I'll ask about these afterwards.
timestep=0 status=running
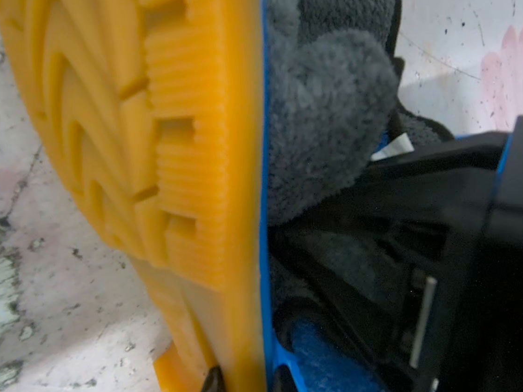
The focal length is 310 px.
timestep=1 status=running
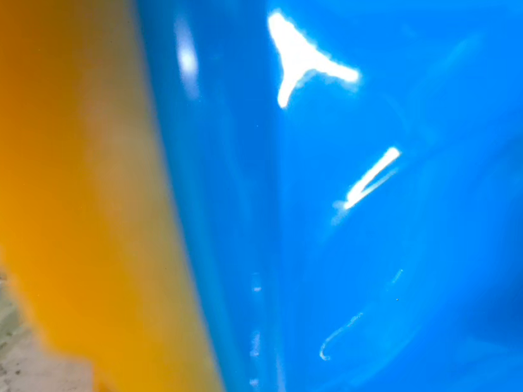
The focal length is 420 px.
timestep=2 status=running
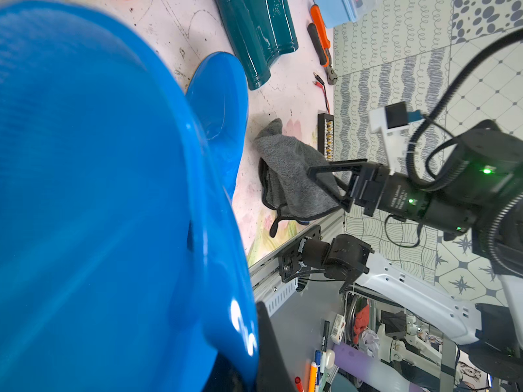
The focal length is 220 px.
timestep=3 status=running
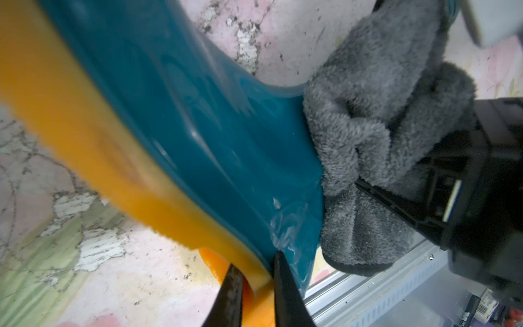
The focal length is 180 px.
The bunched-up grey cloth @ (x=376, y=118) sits 10.8 cm from the camera.
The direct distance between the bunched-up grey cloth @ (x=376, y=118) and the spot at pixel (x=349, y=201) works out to 6.2 cm.
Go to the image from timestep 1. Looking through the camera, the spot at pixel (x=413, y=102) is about 13.5 cm away.
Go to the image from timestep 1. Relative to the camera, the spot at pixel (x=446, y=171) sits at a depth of 13.8 cm.
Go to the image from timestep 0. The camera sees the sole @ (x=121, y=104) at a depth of 6.0 cm.
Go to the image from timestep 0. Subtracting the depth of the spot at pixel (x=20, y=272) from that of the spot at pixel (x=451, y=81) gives 12.6 cm.
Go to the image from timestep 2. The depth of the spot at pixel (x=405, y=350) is 117.1 cm.
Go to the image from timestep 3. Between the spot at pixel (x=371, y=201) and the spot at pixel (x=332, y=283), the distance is 13.6 cm.
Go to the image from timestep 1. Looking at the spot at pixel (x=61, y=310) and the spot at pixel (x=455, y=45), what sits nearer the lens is the spot at pixel (x=61, y=310).
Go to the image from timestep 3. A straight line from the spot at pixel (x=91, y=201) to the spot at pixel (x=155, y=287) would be 7.3 cm long.
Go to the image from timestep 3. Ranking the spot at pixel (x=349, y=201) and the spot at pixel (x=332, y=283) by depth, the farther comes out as the spot at pixel (x=332, y=283).
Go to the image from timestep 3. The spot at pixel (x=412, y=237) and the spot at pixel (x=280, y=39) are 16.8 cm apart.
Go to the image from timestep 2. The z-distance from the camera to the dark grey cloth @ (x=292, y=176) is 35.8 cm.
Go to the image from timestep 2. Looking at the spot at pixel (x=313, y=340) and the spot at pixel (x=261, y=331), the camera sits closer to the spot at pixel (x=261, y=331).
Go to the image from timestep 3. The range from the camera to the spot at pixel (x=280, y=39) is 12.8 cm.
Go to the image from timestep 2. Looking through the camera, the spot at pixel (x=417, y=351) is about 115.3 cm away.
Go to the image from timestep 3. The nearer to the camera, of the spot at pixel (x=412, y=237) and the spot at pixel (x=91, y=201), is the spot at pixel (x=91, y=201).
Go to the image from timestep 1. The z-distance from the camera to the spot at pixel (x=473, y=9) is 14.1 cm.
